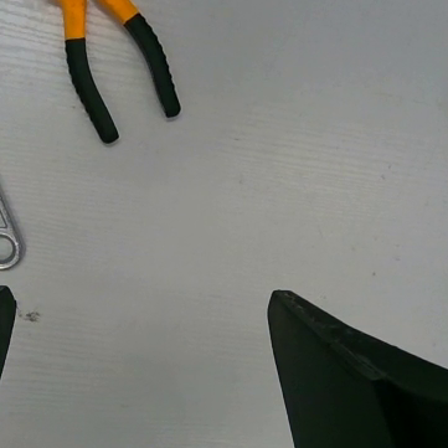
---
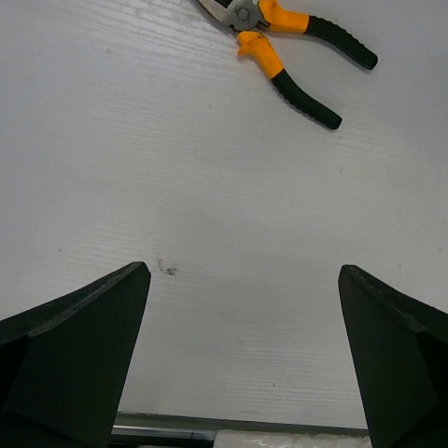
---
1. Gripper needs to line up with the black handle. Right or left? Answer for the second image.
right
